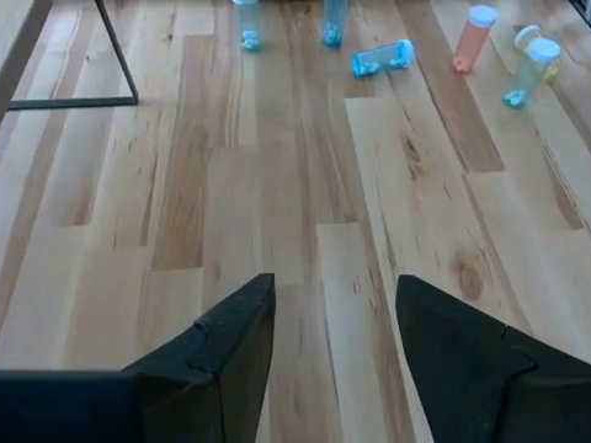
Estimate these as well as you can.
Q: Which of the two gets the smaller horizontal pixel coordinate, the blue bottle at (335, 20) or the white cap at (543, 51)?
A: the blue bottle
Q: In the camera image, if the gripper moves a little to the right, is it moving toward or away from the pink bottle at (480, 30)?
A: toward
Q: Scanning the picture right to left like Arabic text, which would you reach first, the white cap at (543, 51) or the blue bottle at (335, 20)?
A: the white cap
Q: Would a gripper entering from the right border of the photo reach the pink bottle at (480, 30) sooner than one entering from the left border?
A: yes
